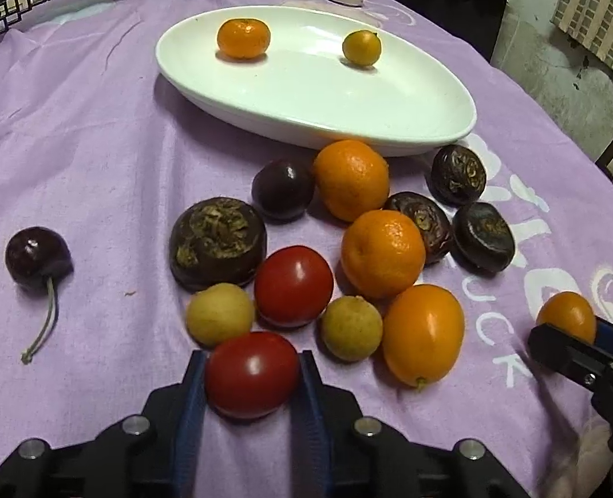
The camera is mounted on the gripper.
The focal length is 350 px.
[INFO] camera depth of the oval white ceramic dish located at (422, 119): 26.1 cm
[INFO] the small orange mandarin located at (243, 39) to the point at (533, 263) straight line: 27.1 cm
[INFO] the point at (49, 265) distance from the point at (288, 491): 12.9 cm
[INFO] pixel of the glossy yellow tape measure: no glossy yellow tape measure in view
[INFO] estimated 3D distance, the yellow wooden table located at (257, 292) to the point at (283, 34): yellow wooden table not found
